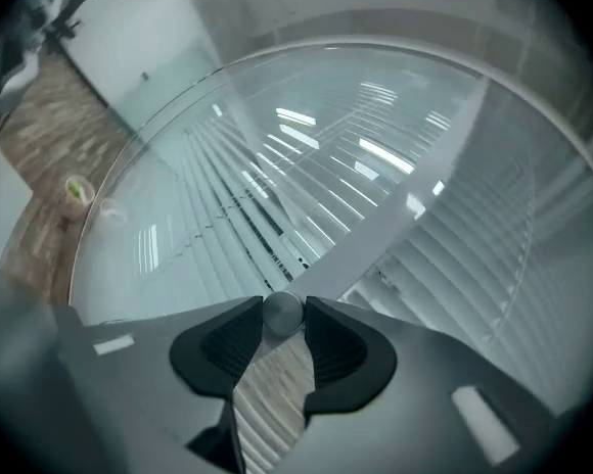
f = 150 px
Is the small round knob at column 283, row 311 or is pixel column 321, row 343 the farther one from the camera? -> small round knob at column 283, row 311
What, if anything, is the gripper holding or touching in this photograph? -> The gripper is holding a small, round, grey knob between its fingertips.
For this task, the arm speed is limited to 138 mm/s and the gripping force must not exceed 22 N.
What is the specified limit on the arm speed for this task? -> The arm speed is limited to 138 mm/s.
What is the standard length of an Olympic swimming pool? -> 50 metres
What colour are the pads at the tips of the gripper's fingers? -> Black
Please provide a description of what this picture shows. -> A gripper with dark finger pads grasps a small round grey knob in front of a large, curved, transparent surface covered in bright striped reflections, with a wood-patterned floor visible at the left.
